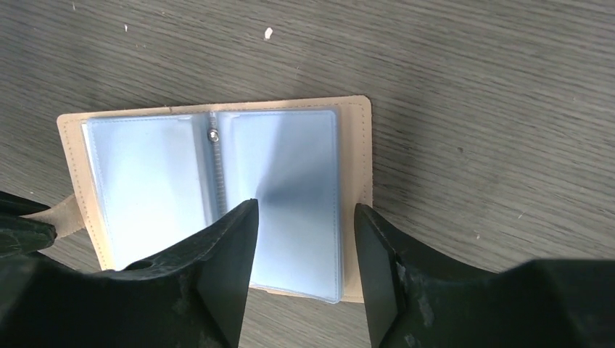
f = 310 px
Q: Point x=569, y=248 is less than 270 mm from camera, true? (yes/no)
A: Yes
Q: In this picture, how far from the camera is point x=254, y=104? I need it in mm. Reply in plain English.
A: From the lens, point x=254, y=104 is about 153 mm away.
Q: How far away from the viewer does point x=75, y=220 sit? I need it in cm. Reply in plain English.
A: The distance between the lens and point x=75, y=220 is 16.8 cm.
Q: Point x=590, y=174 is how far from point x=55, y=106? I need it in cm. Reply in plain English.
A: Measured in 3D, the distance from point x=55, y=106 to point x=590, y=174 is 27.9 cm.
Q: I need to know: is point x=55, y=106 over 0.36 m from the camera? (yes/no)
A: No
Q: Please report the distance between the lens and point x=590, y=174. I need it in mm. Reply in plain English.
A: Point x=590, y=174 has a depth from the camera of 124 mm.
